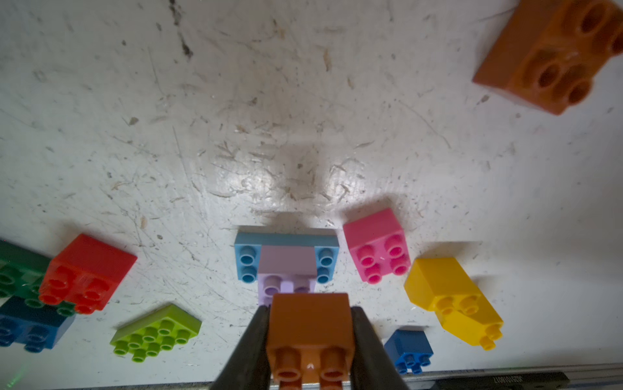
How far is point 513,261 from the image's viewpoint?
0.163m

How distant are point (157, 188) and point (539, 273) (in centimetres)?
27.7

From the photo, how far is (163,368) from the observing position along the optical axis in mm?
220

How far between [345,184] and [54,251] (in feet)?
0.583

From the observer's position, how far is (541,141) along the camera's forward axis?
0.369 feet

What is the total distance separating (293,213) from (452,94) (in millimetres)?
96

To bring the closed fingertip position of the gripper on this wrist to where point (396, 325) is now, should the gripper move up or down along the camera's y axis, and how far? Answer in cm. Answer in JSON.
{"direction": "down", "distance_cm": 6.3}

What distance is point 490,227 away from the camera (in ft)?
0.469

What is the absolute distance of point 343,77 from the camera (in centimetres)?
9.2

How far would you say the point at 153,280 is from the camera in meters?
0.149

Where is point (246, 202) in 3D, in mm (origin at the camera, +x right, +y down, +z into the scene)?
(-36, 4, 121)

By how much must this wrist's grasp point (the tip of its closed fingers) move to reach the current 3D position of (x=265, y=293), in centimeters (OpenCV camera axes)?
(-2.3, -0.2, 1.9)

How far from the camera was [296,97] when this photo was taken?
0.095m

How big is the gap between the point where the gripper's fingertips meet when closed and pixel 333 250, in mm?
44

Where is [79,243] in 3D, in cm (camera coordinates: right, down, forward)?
(-12.9, 2.5, 12.0)

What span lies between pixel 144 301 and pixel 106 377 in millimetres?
146

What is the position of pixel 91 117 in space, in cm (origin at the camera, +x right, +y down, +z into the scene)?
(-9.4, -3.1, 9.3)

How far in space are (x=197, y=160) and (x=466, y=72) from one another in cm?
12.8

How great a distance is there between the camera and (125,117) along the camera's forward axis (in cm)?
9.4

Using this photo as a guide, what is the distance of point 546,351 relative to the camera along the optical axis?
260 mm

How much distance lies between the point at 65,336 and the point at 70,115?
0.194 m

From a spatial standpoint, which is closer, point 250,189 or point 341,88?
point 341,88

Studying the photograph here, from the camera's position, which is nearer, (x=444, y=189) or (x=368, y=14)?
(x=368, y=14)

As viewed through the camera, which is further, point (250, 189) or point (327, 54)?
point (250, 189)

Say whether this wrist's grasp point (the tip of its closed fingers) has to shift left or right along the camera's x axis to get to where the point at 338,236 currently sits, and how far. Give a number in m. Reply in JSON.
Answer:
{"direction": "right", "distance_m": 0.018}
